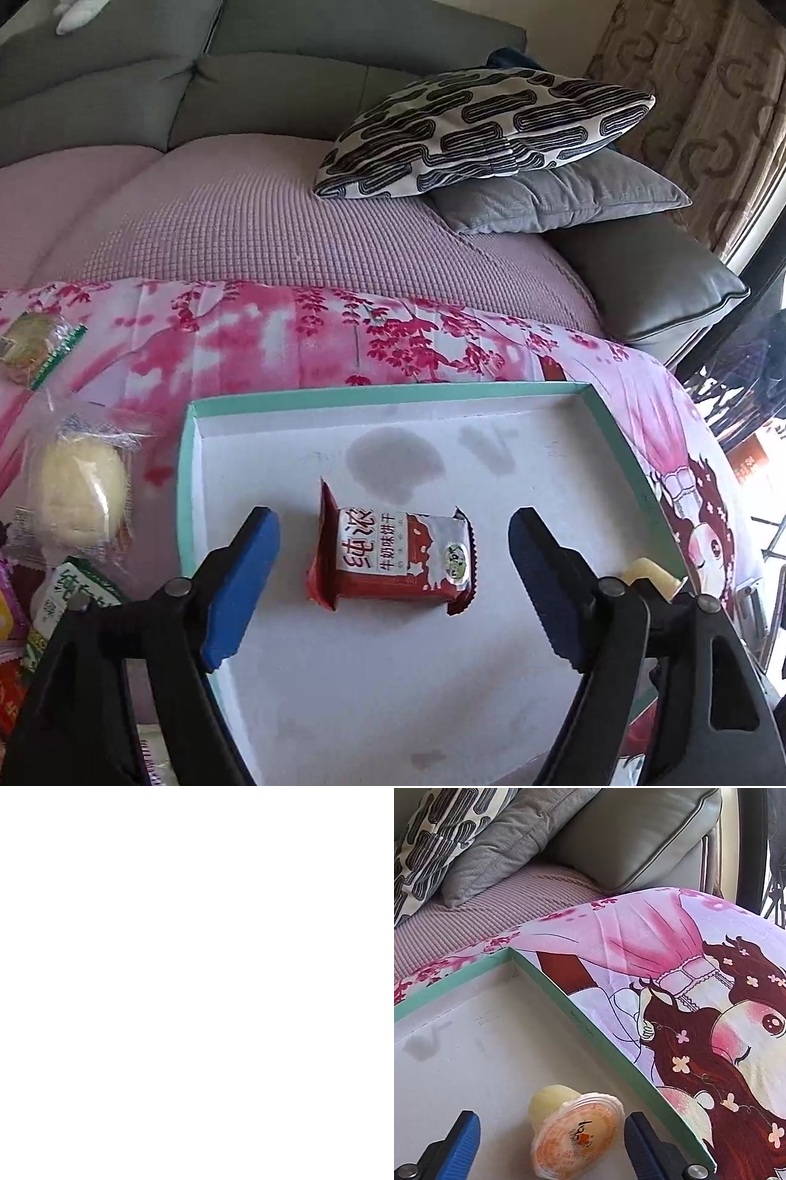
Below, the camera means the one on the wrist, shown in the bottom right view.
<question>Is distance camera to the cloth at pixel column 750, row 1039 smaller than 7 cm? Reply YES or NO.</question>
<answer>NO</answer>
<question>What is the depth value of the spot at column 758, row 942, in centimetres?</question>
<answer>26.5 cm</answer>
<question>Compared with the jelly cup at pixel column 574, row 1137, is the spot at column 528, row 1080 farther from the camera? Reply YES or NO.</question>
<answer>YES</answer>
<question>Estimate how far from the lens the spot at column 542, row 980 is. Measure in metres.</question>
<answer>0.209 m</answer>
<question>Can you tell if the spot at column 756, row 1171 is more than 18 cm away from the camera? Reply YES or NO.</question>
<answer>NO</answer>
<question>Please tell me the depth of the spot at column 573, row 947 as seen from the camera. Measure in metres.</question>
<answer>0.284 m</answer>
